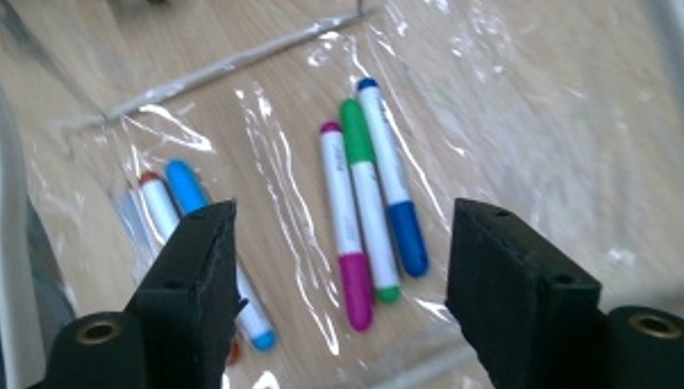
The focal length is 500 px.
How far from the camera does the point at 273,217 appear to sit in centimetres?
32.2

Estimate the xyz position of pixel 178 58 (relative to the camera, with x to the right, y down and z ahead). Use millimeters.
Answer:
(-119, -99, 351)

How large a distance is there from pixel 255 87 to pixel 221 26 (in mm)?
57

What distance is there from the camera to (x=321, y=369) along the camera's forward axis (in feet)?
0.978

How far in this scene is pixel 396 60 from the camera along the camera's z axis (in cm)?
35.6

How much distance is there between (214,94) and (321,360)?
19.3cm

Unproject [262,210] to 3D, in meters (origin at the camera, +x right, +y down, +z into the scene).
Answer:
(-0.053, 0.011, 0.323)

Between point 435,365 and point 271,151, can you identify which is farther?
point 271,151

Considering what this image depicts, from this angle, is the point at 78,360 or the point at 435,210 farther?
the point at 435,210

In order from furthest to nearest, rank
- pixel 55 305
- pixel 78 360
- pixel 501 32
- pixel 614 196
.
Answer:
pixel 501 32
pixel 614 196
pixel 55 305
pixel 78 360

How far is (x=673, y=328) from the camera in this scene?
68 millimetres

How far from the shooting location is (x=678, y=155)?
1.129 feet

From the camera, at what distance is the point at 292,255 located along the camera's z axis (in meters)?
0.316

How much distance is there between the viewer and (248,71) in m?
0.349

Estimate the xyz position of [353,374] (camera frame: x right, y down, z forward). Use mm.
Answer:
(6, 108, 298)

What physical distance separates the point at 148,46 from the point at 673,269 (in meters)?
0.382

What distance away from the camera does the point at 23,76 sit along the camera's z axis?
0.343 meters

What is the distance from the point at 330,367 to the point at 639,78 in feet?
0.943

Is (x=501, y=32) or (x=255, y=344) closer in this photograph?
(x=255, y=344)

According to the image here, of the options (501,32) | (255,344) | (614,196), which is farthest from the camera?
(501,32)

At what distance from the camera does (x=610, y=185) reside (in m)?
0.337

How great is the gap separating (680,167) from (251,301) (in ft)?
0.959

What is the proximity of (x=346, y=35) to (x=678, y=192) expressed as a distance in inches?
9.58
